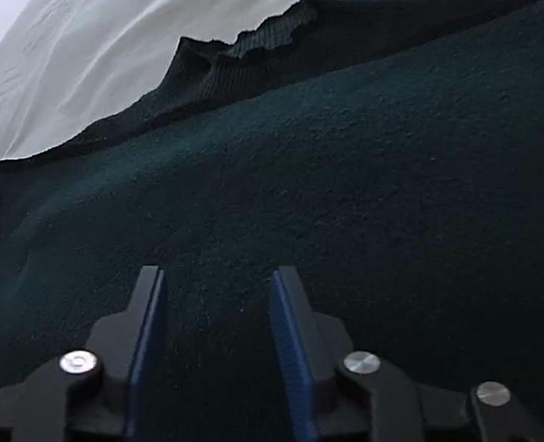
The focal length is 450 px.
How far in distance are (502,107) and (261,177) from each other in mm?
118

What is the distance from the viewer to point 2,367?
0.752 ft

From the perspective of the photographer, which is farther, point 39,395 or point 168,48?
point 168,48

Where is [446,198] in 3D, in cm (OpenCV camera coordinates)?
(6.9, -0.7, 16.9)

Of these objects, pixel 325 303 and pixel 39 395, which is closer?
pixel 39 395

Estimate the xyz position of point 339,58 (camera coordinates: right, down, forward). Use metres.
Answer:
(0.039, -0.089, 0.238)

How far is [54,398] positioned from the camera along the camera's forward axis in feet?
0.22

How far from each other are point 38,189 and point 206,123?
0.499 feet

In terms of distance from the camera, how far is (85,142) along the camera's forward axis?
0.31 metres

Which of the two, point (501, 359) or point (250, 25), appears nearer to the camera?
point (501, 359)

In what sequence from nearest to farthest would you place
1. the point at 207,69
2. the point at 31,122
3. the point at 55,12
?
the point at 207,69
the point at 31,122
the point at 55,12

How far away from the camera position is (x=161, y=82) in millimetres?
335

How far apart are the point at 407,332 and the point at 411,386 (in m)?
0.08

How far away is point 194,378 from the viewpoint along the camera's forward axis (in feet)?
0.59

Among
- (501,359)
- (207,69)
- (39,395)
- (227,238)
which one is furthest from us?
(207,69)

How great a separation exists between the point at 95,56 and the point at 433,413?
46.3 cm

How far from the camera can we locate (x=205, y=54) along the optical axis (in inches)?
11.54

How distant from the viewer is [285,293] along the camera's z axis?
111 mm

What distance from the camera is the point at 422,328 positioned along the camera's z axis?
0.494 feet

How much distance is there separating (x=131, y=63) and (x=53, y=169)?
12.5 cm

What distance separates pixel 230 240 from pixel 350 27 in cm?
14.1

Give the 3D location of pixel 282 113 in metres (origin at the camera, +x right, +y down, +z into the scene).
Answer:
(0.006, -0.057, 0.235)

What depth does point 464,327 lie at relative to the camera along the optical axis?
144mm
